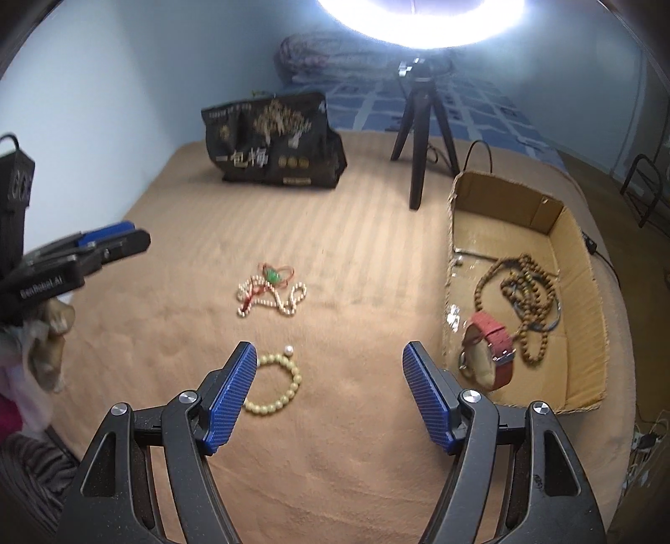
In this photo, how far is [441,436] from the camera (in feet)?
0.208

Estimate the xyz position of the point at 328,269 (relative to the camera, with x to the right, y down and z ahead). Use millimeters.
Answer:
(-1, -9, 285)

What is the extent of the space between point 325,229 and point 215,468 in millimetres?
300

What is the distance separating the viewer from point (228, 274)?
0.301 meters

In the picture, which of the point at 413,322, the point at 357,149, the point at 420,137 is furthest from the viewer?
the point at 357,149

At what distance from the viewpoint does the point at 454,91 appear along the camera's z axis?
2.282ft

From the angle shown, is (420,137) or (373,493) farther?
(420,137)

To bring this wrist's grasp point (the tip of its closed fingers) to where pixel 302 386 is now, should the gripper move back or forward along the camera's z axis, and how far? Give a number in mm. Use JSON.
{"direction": "forward", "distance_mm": 86}

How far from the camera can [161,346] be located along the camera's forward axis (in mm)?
254

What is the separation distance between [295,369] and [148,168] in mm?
617

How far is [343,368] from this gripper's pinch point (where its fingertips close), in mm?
102

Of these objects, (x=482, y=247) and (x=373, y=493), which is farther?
(x=482, y=247)

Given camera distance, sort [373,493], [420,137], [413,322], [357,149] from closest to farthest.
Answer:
[373,493] → [413,322] → [420,137] → [357,149]

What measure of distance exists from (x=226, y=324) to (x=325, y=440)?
0.513 ft

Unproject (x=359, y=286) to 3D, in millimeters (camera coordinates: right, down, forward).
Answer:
(31, 9, 267)

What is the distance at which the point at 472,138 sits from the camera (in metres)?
0.459

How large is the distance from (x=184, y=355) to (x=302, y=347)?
138 millimetres

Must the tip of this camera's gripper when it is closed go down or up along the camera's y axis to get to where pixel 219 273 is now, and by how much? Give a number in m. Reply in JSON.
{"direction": "up", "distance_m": 0.042}

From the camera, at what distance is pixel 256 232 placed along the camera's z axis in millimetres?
337

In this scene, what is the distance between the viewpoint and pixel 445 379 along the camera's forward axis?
0.270 feet

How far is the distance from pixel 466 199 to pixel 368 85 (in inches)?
30.15

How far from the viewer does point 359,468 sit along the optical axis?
16.8 cm

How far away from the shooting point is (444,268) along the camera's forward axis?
265mm

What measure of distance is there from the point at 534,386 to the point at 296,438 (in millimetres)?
224

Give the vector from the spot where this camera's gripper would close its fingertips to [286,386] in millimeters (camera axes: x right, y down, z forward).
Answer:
(-40, 61, 87)

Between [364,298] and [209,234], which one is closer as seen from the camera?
[364,298]

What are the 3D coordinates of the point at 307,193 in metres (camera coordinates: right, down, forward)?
(-0.034, -0.128, 0.372)
